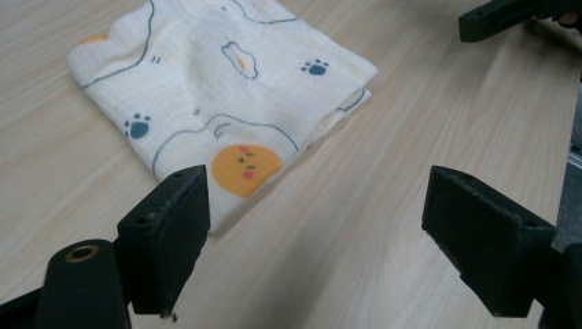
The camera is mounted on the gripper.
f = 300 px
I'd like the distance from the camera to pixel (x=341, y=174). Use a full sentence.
From the look of it, pixel (x=341, y=174) is 0.177 meters from the camera.

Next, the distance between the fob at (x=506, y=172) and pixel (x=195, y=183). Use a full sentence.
I can't tell, because I don't see any fob.

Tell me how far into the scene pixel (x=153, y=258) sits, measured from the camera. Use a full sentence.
From the look of it, pixel (x=153, y=258) is 0.065 meters from the camera.

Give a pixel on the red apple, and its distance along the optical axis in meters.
There isn't a red apple in this view.

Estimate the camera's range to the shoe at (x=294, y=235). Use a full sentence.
No shoe in view, so I can't say.

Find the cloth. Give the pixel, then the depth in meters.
(x=218, y=88), 0.175 meters

